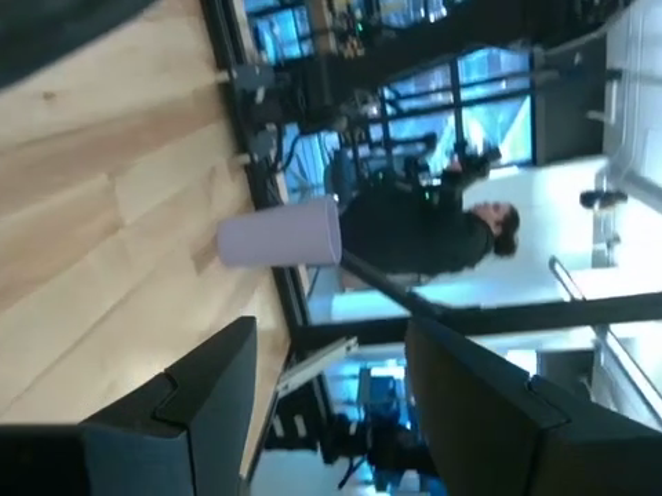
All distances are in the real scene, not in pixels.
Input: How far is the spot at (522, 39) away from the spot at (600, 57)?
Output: Estimated: 4832 millimetres.
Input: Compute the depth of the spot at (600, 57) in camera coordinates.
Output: The depth is 4326 millimetres.
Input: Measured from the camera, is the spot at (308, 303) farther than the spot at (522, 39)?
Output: Yep
